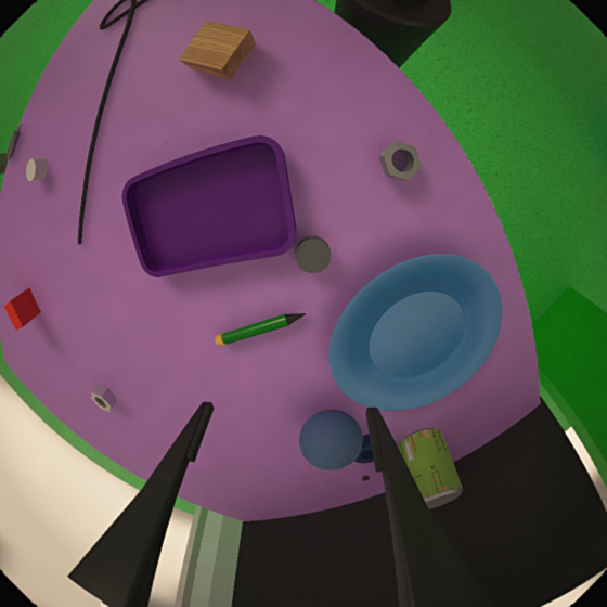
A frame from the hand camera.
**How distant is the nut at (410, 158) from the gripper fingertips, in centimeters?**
Roughly 17.8 cm.

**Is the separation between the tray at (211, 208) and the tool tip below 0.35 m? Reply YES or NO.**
YES

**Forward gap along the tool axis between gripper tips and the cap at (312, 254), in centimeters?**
10.6 cm in the pointing direction.

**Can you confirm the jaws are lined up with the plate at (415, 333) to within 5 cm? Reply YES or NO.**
NO

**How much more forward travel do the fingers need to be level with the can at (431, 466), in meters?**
I'd say 0.064 m.

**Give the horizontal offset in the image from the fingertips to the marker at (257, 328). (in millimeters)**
Close to 36 mm to the left.

